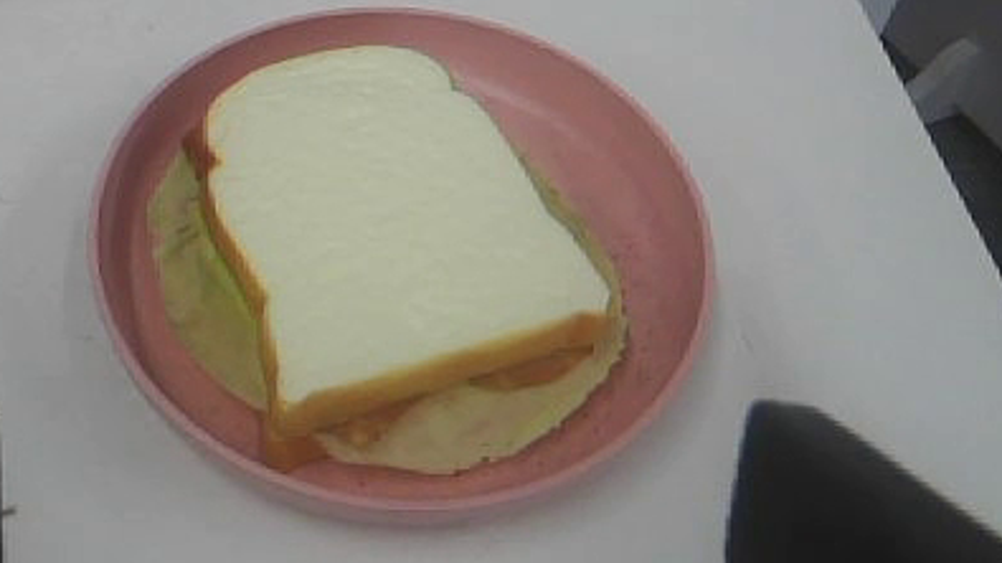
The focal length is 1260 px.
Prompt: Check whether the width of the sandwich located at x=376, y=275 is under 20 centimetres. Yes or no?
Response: yes

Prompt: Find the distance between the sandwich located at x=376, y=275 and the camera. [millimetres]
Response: 381

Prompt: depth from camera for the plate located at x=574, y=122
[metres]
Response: 0.474

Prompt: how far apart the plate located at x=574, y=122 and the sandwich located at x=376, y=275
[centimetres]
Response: 12.9

